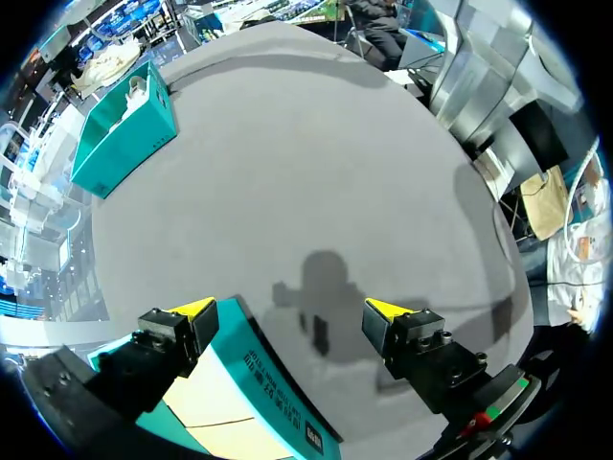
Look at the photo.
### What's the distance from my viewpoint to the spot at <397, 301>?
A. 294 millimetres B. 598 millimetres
A. 294 millimetres

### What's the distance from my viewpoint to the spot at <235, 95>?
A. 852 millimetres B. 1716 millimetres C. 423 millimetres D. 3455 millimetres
C. 423 millimetres

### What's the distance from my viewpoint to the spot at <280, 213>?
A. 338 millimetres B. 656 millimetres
A. 338 millimetres

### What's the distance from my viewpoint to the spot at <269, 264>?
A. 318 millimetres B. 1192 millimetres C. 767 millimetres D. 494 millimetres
A. 318 millimetres

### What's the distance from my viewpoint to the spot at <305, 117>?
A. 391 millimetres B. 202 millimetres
A. 391 millimetres

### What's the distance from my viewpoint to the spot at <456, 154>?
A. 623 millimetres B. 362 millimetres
B. 362 millimetres

